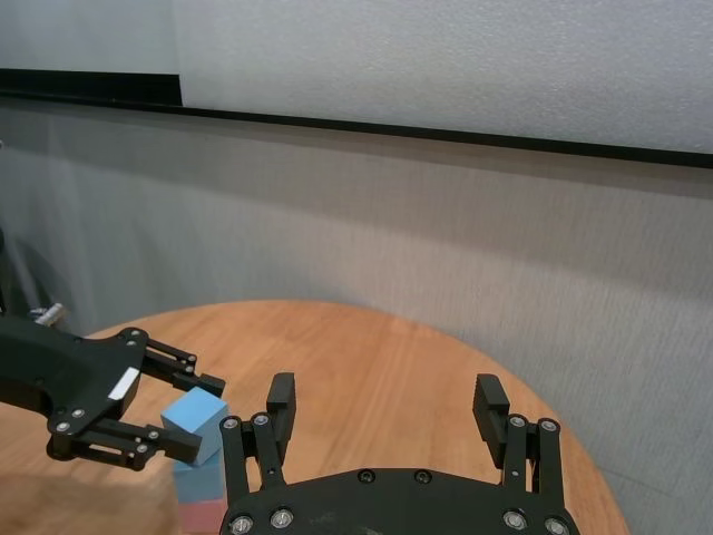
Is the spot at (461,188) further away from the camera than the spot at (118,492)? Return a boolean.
true

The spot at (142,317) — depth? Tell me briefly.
Looking through the camera, the spot at (142,317) is about 984 mm away.

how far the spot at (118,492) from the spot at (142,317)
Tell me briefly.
A string stretched from the spot at (118,492) to the spot at (142,317) would measure 717 mm.

